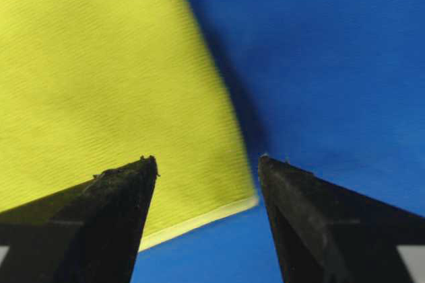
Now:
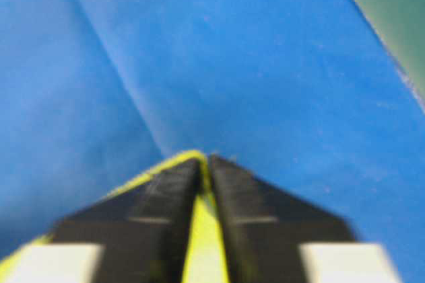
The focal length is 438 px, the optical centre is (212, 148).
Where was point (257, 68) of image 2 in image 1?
out of view
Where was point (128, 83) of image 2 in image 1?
out of view
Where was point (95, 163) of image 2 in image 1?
out of view
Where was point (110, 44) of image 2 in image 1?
out of view
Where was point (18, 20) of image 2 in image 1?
out of view
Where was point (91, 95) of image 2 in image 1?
out of view
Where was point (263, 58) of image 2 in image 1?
out of view
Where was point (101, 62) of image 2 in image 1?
out of view
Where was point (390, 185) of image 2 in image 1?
out of view
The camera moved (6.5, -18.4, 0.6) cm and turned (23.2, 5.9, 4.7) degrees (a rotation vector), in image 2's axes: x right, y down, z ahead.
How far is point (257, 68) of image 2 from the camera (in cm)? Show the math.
Match in image 1: out of view, so can't triangulate
Depth by eye ~ 30.4 cm
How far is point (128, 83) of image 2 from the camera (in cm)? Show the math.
Match in image 1: out of view, so can't triangulate
Depth by eye ~ 30.0 cm
